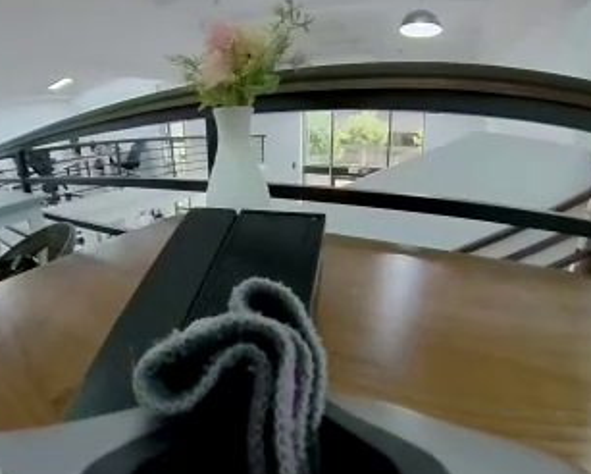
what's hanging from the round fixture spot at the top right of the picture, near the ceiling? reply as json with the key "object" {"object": "ceiling lamp"}
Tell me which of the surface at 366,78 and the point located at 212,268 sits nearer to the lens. point located at 212,268
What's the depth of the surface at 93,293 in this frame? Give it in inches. 12.0
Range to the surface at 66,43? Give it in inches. 140.5
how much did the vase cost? can't tell from the photo
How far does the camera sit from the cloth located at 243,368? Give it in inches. 3.3
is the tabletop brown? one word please yes
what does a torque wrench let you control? it lets you control how tightly a bolt or nut is fastened.
